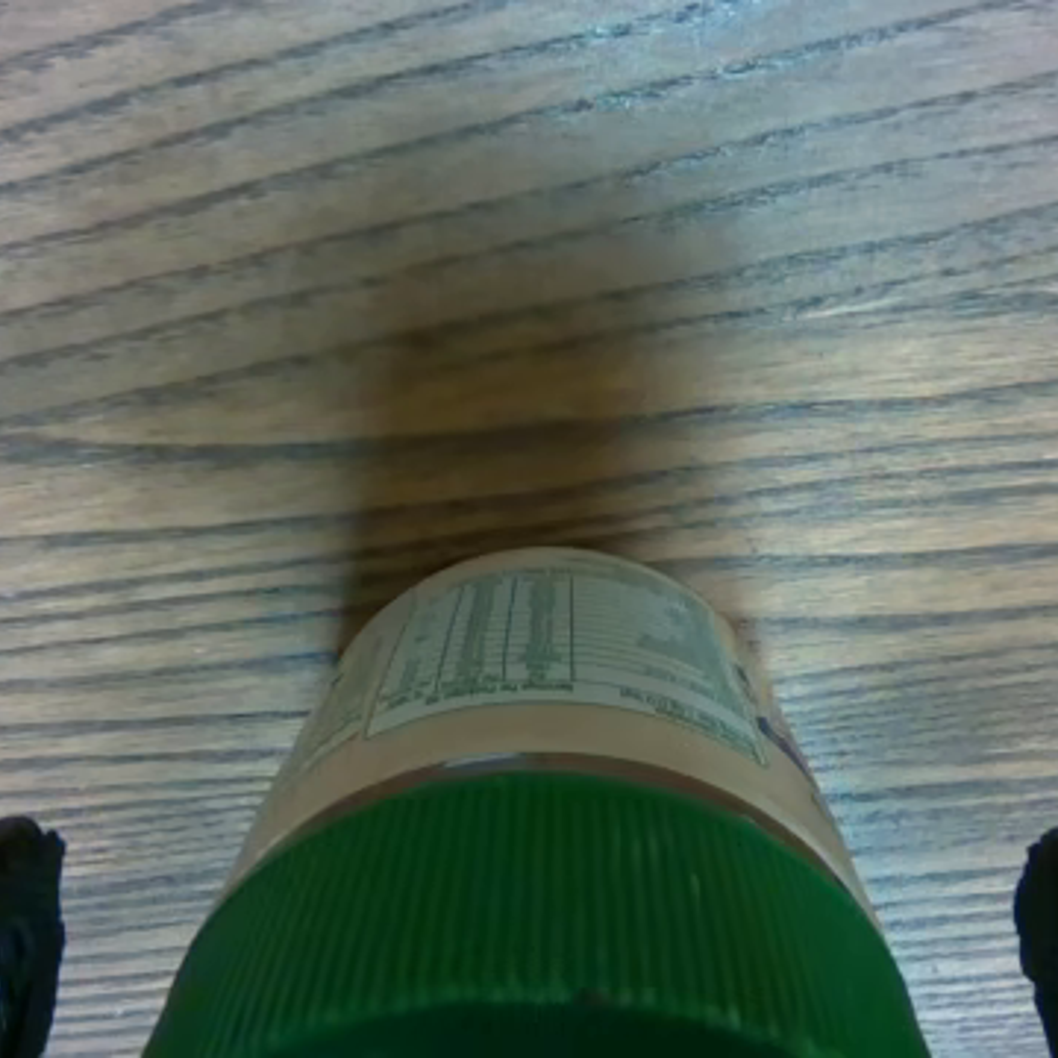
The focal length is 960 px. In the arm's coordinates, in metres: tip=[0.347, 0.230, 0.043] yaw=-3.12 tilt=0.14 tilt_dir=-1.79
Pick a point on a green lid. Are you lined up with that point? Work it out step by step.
Green lid: pixel (530, 912)
Spot straight below the gripper: (554, 667)
Offset right in the image ~ -0.003 m
Offset up in the image ~ 0.017 m (measured in the arm's xy plane; from this camera angle, the point appears below the landing spot)
Image right, in the arm's axes = (cos(yaw), sin(yaw)) = (cos(-3.12), sin(-3.12)) = (-1.000, -0.022)
Image up, in the arm's axes = (-sin(yaw), cos(yaw)) = (0.022, -1.000)
Move = offset right * image right + offset up * image up = -0.003 * (-1.000, -0.022) + 0.017 * (0.022, -1.000) = (0.003, -0.017) m
Target = tip + move = (0.347, 0.230) + (0.003, -0.017) = (0.350, 0.213) m
Distance to move = sqrt(0.003**2 + (-0.017)**2) = 0.017 m
Lined up (within 0.02 m)? 0.017 < 0.02, so yes
